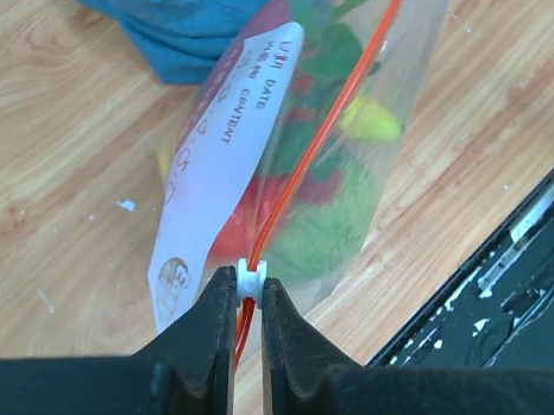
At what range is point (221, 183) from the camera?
0.180 metres

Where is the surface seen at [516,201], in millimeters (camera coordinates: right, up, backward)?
(215, 5, -428)

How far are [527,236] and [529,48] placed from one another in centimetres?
17.6

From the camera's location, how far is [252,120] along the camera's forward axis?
183mm

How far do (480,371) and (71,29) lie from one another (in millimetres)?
404

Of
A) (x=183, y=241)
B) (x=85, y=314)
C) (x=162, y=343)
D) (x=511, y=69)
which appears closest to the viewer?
(x=162, y=343)

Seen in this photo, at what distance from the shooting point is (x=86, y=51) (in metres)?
0.364

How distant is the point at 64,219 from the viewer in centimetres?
34.7

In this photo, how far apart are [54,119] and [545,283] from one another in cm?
43.9

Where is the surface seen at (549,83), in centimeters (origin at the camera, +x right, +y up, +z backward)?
(25.4, 11.5, -44.8)

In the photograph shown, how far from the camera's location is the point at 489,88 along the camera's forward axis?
0.434 metres

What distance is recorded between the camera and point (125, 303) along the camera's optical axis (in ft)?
1.143

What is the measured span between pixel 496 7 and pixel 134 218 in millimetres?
379

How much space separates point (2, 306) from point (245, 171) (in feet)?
0.854

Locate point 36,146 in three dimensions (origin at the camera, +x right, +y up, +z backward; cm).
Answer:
(-18.5, 4.7, -34.8)

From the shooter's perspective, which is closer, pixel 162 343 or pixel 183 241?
pixel 162 343

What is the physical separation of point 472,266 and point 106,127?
0.330 m

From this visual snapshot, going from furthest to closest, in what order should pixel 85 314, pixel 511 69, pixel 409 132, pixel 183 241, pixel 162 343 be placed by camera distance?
pixel 511 69, pixel 409 132, pixel 85 314, pixel 183 241, pixel 162 343

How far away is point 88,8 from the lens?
0.368m

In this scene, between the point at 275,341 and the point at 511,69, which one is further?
the point at 511,69

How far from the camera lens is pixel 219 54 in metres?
0.349

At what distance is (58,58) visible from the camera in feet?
1.178

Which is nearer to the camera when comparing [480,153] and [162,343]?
[162,343]
